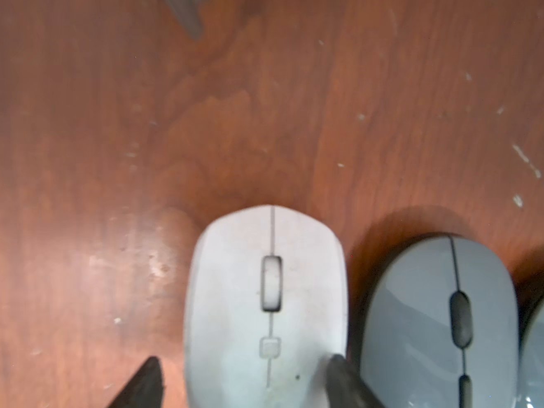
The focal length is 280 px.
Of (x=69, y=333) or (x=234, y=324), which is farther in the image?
(x=69, y=333)

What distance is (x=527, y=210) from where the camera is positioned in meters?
0.129

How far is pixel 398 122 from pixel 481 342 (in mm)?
85

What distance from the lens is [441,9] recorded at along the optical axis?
10.9 centimetres

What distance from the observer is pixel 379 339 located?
105 millimetres

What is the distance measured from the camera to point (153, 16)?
0.095 metres

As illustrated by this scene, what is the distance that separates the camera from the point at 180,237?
0.108 meters

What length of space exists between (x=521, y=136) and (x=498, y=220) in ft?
0.108

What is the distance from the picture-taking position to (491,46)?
0.114m

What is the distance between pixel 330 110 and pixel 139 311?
107 millimetres

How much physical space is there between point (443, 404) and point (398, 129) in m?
0.100

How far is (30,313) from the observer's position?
0.341 ft

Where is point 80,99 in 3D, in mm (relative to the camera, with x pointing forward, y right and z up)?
(95, -68, 35)

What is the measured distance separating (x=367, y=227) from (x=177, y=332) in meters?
0.091

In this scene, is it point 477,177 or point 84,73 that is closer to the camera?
point 84,73

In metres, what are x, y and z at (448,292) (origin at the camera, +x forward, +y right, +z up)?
(0.109, 0.066, -0.031)

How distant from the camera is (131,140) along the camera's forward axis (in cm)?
10.0

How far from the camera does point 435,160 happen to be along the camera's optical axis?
0.119 m

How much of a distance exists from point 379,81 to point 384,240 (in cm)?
5.9

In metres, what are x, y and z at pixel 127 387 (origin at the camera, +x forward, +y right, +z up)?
(0.073, -0.041, -0.048)
